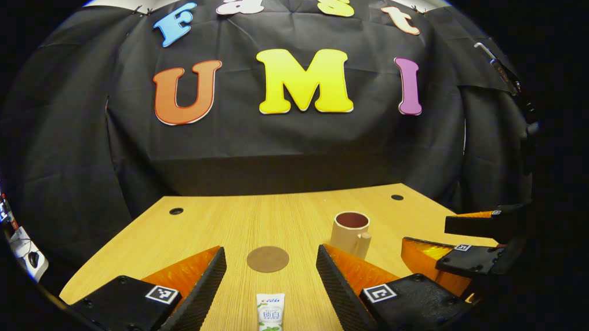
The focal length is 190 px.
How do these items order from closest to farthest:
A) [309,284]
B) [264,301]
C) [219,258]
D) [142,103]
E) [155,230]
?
[219,258], [264,301], [309,284], [155,230], [142,103]

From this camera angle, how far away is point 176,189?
567 mm

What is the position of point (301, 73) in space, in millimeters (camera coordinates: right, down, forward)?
(34, -372, 581)

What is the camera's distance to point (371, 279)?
0.276 feet

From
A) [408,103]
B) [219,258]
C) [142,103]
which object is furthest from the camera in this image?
[408,103]

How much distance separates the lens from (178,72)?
1.715 feet

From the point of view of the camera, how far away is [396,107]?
0.619 m

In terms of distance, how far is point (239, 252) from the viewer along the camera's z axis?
1.059 feet

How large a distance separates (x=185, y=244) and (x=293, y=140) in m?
0.474

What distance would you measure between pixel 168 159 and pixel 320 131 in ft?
1.802

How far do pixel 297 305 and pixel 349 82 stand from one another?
73.6cm

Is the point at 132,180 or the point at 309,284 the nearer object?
the point at 309,284

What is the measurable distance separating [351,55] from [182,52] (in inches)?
26.83

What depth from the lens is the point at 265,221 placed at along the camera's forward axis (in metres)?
0.443

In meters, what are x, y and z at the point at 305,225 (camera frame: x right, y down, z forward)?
(0.030, 0.168, 0.432)

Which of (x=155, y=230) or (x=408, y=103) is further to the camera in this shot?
(x=408, y=103)

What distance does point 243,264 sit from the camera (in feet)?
0.950

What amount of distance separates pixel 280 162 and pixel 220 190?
23.5cm

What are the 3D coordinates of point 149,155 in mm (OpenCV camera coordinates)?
(-535, -49, 526)

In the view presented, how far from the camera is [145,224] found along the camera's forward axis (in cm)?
36.3

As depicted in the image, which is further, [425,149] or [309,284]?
[425,149]

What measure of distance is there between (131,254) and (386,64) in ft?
3.563

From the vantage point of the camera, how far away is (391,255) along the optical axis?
0.989 feet
